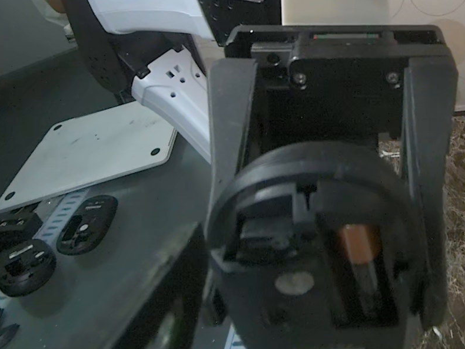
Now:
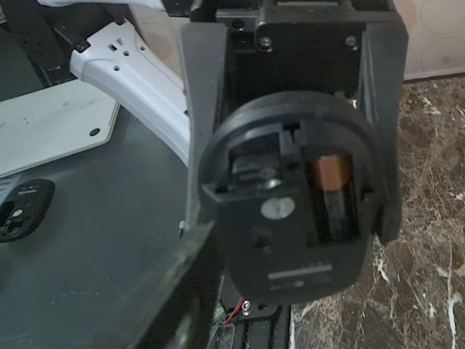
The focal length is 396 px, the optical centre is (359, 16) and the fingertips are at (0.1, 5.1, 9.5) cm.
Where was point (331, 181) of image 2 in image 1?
[359, 253]
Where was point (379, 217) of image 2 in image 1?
[419, 296]
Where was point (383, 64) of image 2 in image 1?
[427, 105]
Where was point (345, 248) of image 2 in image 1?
[379, 332]
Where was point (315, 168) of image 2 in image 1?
[338, 238]
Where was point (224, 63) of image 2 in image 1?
[251, 103]
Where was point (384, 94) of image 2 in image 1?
[426, 141]
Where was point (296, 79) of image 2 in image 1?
[334, 117]
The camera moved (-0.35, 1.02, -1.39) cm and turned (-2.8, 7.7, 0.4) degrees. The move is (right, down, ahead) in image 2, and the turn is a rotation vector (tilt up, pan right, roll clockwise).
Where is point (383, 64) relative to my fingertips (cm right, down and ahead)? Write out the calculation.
Match in image 1: (427, 105)
Lens distortion: small, but non-square pixels can throw off triangulation
Depth ≈ 17.1 cm
Right of the camera = (x − centre x) × depth ÷ focal length = (383 − 359) × 17.1 ÷ 396 = 1.0 cm
Down from the camera = (y − centre y) × depth ÷ focal length = (64 − 16) × 17.1 ÷ 396 = 2.1 cm
From the fingertips = (right, down, depth) − fingertips = (1.0, 2.1, 17.1) − (0.1, 5.1, 9.5) = (0.9, -3.0, 7.6) cm
Between the fingers? no
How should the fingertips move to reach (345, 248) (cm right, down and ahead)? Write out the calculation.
Match in image 1: (379, 332)
Lens distortion: small
Corrected for the turn = (379, 332) rotated by (2.8, -7.7, -0.4) degrees = (328, 302)
Disparity in y = 302 − 248 = 54 px
Pixels from centre = 302 − 16 = 286 px
Depth = (focal length × move down − pixels from centre × move ahead) ÷ disparity = (396 × 1.02 − 286 × (-1.39)) ÷ 54 = (403.92 − (-397.54)) ÷ 54 = 801.46 ÷ 54 = 14.8 cm
Right of the camera ≈ -0.5 cm
Down from the camera ≈ 8.1 cm
From the fingertips = (right, down, depth) − fingertips = (-0.5, 8.1, 14.8) − (0.1, 5.1, 9.5) = (-0.6, 3.0, 5.3) cm
Between the fingers? no
